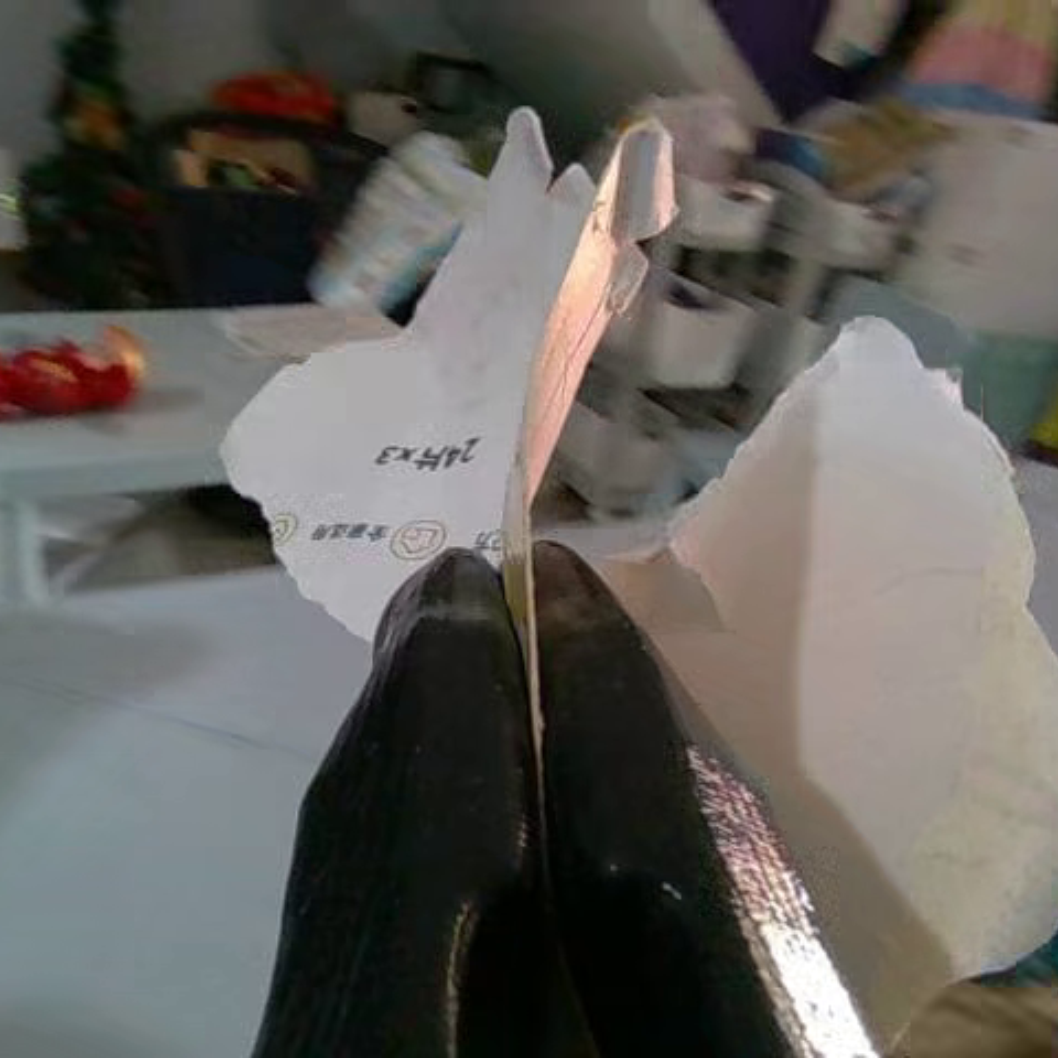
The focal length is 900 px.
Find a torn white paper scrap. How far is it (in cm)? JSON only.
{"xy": [865, 655], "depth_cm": 9.2}
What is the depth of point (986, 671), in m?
0.085
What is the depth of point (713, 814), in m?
0.060
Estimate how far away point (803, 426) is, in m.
0.113
